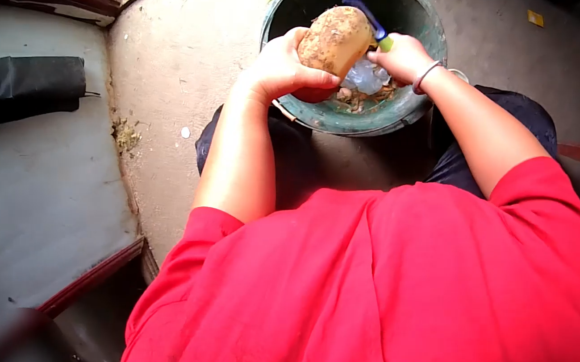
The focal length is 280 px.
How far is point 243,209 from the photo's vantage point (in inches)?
11.15

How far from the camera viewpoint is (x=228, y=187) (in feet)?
0.933

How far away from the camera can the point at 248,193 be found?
0.289m

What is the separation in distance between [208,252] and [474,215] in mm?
231

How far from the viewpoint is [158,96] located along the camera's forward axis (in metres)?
0.897

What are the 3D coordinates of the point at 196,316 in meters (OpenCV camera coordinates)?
(-0.071, 0.098, 0.176)

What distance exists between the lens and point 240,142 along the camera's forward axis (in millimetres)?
293

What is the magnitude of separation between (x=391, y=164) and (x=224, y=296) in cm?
68.8

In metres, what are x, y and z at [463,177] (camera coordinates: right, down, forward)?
(0.250, -0.004, 0.341)

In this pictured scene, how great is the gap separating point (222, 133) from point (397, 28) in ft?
1.836

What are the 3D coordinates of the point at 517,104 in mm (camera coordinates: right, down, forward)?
(318, -109, 279)

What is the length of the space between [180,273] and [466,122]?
0.344 meters

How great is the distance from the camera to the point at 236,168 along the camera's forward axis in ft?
0.948

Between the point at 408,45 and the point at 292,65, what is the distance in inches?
7.03

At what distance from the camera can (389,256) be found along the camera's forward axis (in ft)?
0.616

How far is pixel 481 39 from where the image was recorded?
0.613 metres

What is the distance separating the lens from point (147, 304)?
0.199 meters
